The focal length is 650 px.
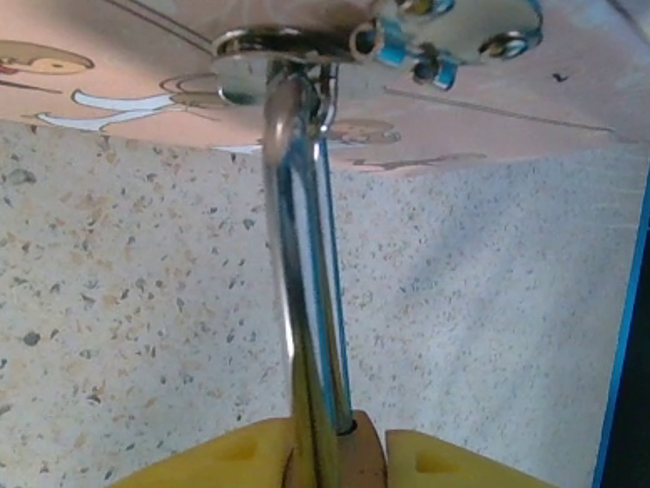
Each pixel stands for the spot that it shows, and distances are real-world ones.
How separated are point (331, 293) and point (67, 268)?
0.104 meters

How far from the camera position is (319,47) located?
68 mm

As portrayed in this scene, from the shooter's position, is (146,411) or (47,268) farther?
(146,411)

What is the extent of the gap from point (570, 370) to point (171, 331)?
0.374 m

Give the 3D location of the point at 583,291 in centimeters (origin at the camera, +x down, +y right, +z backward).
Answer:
(3.5, 19.0, -47.5)

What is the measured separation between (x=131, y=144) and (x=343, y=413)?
0.108 metres

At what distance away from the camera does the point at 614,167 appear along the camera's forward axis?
0.497m

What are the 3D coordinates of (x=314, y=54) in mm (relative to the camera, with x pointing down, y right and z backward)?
(-20, -1, -67)

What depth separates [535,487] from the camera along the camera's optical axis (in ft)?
0.237

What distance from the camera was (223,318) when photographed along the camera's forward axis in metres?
0.195

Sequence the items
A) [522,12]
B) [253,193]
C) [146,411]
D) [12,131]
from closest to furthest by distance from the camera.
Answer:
[522,12] < [12,131] < [146,411] < [253,193]

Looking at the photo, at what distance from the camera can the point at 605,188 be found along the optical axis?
0.488 m

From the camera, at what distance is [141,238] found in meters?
0.168

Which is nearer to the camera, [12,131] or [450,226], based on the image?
[12,131]

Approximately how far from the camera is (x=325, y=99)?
2.68 inches

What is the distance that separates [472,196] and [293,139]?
0.850 ft

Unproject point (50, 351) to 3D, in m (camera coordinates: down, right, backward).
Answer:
(0.025, -0.064, -0.153)

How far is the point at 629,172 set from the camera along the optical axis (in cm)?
53.5

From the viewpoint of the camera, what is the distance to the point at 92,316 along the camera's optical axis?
0.525ft

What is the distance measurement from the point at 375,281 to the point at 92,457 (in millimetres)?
126

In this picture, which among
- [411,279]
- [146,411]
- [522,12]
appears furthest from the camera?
[411,279]

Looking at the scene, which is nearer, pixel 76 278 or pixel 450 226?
pixel 76 278

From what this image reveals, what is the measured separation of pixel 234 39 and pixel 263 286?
0.142 meters
